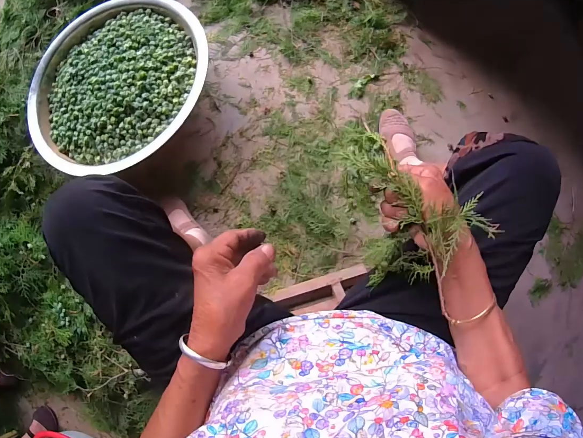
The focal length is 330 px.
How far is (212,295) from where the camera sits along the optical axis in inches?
11.02

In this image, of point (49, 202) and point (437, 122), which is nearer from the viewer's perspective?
point (49, 202)

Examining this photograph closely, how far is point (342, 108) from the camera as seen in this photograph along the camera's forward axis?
761 millimetres

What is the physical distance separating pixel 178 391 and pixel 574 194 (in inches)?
46.16

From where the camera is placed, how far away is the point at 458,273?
1.036ft

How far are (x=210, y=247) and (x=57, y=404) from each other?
0.939 meters

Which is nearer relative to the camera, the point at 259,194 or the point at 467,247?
the point at 467,247

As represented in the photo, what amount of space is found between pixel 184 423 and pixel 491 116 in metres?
0.994

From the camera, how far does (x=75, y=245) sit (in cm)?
28.0

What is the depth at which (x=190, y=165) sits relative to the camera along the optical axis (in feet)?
2.449

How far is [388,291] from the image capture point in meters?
0.411

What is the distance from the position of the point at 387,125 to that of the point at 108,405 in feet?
3.265

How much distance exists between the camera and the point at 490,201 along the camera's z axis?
34.8 cm

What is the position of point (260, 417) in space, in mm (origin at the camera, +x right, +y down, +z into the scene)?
(-22, 155, 219)

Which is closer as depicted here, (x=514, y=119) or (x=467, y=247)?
(x=467, y=247)

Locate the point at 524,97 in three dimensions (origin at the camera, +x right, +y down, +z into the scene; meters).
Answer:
(0.778, -0.385, 0.820)

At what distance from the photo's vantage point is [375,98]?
2.525 ft

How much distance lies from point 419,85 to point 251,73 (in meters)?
0.445

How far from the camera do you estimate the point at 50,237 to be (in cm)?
28.4

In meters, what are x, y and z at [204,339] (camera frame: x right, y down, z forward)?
(-0.078, 0.110, 0.276)

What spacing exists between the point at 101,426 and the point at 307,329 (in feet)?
2.660
